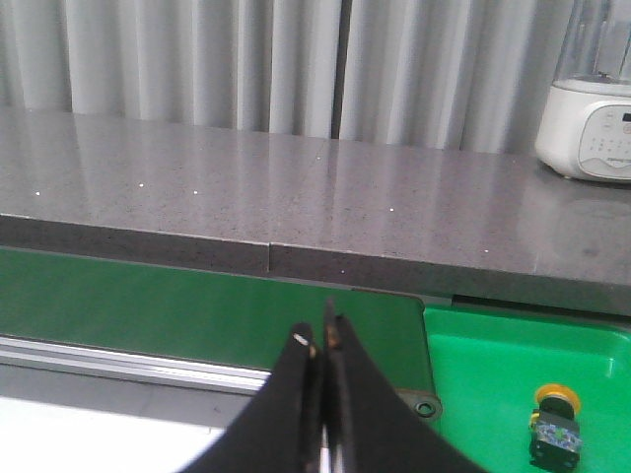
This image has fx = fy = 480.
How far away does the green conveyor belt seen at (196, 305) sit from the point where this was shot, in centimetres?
48.7
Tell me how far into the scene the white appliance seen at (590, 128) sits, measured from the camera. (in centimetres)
86.3
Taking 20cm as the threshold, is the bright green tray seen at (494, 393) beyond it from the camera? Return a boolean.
true
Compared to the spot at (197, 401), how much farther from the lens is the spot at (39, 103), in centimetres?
77.6
